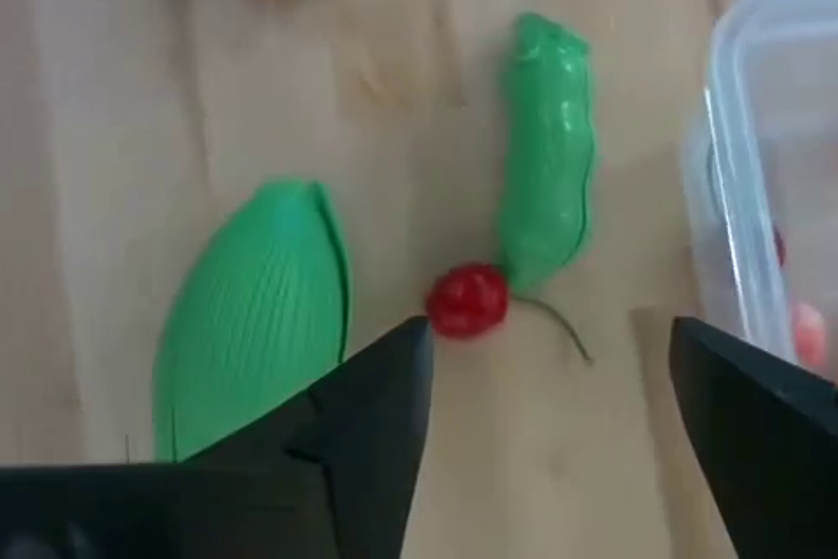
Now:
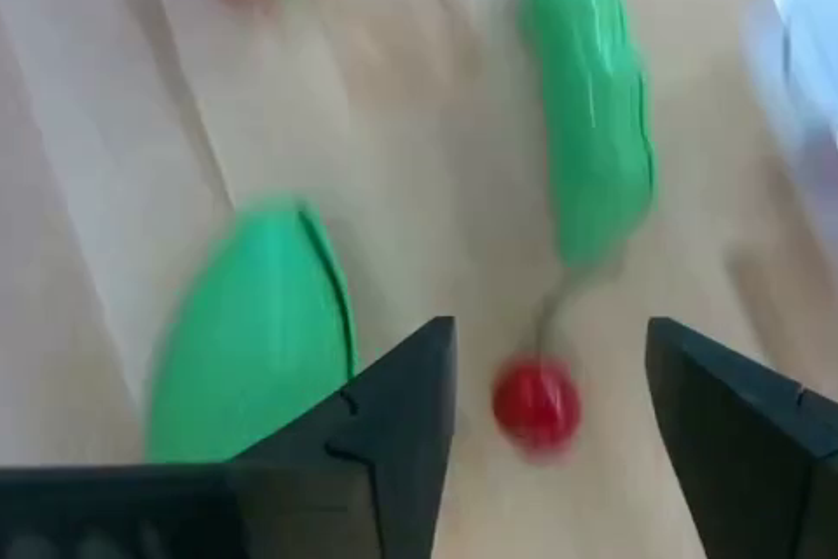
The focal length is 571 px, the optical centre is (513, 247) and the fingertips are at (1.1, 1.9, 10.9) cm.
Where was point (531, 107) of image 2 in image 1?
[498, 146]
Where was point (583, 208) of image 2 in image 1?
[521, 243]
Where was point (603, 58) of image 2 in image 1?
[564, 121]
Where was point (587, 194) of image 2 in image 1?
[526, 232]
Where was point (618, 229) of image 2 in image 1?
[546, 267]
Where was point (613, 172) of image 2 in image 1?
[553, 218]
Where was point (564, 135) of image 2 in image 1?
[519, 178]
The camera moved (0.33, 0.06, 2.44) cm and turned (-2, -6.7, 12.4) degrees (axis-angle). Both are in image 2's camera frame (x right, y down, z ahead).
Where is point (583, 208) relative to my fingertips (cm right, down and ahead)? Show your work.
Match in image 1: (521, 243)
Lens distortion: small
Without the rotation = (521, 243) rotated by (2, 6.7, -12.4) degrees = (584, 214)
Parallax in y = 214 - 208 = 6 px, too small to triangulate
Depth ≈ 14.9 cm
Right of the camera = (x - centre x) * depth / focal length = (583 - 513) * 14.9 / 571 = 1.8 cm
Down from the camera = (y - centre y) * depth / focal length = (208 - 247) * 14.9 / 571 = -1.0 cm
Offset = (right, down, depth) - fingertips = (1.8, -1.0, 14.9) - (1.1, 1.9, 10.9) = (0.7, -2.9, 4.0) cm
Would the fingertips close on that exact spot? no
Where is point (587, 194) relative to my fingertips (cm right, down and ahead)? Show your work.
Match in image 1: (526, 232)
Lens distortion: small
Without the rotation = (526, 232) rotated by (2, 6.7, -12.4) degrees = (587, 202)
Parallax in y = 202 - 194 = 8 px, too small to triangulate
Depth ≈ 14.8 cm
Right of the camera = (x - centre x) * depth / focal length = (587 - 513) * 14.8 / 571 = 1.9 cm
Down from the camera = (y - centre y) * depth / focal length = (194 - 247) * 14.8 / 571 = -1.4 cm
Offset = (right, down, depth) - fingertips = (1.9, -1.4, 14.8) - (1.1, 1.9, 10.9) = (0.8, -3.3, 3.9) cm
Would the fingertips close on that exact spot? no
